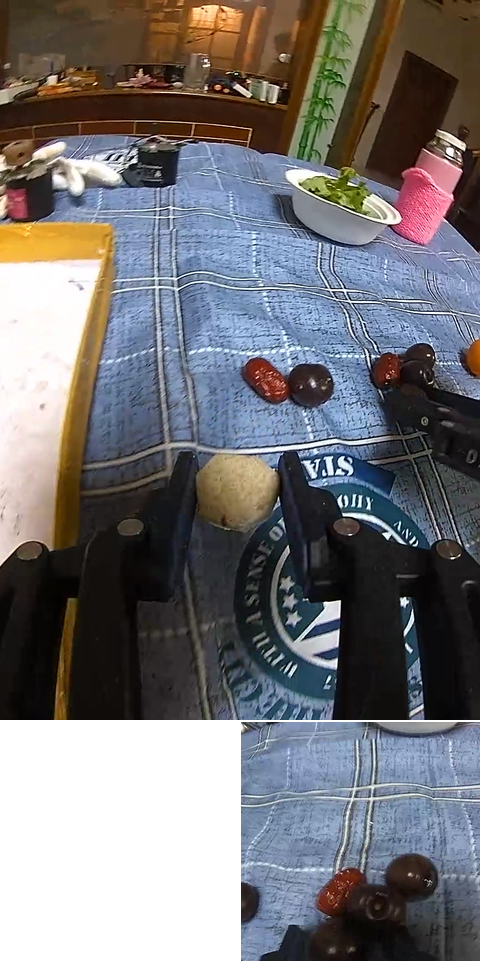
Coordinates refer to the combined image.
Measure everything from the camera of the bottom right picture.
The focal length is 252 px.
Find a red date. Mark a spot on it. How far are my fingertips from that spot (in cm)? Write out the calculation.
Where the fingertips would meet: pixel (347, 936), depth ≈ 12.9 cm
Red date: pixel (339, 891), depth ≈ 13.1 cm
Ahead = object depth - fingertip depth = 13.1 - 12.9 = 0.2 cm
Right of the fingertips ≈ -0.4 cm
Down from the fingertips ≈ -2.3 cm
Total distance = sqrt(ahead^2 + right^2 + down^2) = sqrt(0.2^2 + (-0.4)^2 + (-2.3)^2) = 2.3 cm
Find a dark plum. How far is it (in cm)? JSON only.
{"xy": [339, 949], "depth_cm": 10.7}
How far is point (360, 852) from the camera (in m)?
0.162
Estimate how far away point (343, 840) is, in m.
0.171
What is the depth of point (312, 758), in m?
0.229
